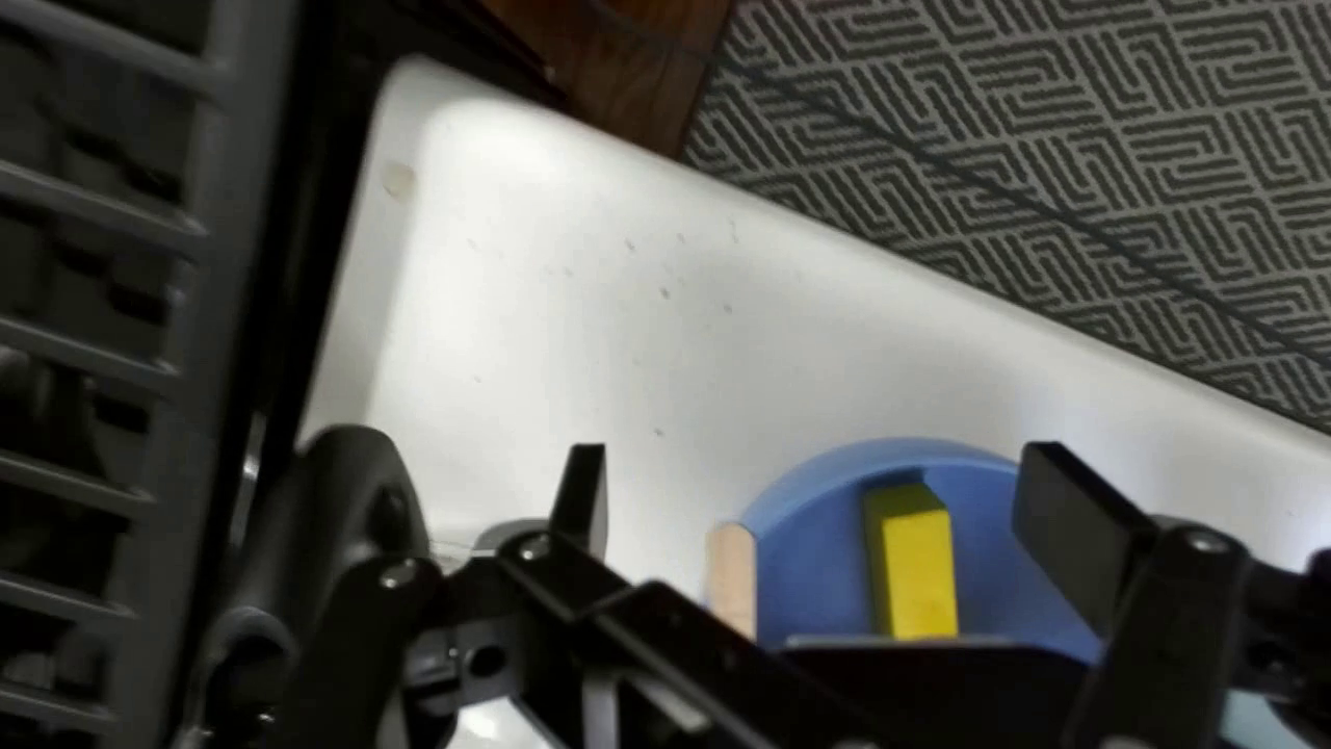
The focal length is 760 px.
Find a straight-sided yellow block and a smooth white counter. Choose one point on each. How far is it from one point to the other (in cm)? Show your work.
Straight-sided yellow block: pixel (920, 574), depth ≈ 30.8 cm
Smooth white counter: pixel (646, 312), depth ≈ 30.1 cm
Gap in the image plane ≈ 15.3 cm
Depth gap = 30.8 - 30.1 = 0.7 cm
Total distance = sqrt(gap in the image plane^2 + depth gap^2) = sqrt(15.3^2 + 0.7^2) = 15.3 cm
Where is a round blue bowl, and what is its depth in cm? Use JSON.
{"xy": [884, 456], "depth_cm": 30.8}
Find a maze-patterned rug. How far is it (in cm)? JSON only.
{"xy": [998, 156], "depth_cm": 119.4}
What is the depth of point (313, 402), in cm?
30.9
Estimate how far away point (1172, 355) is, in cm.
130.1
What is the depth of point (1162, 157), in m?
1.207
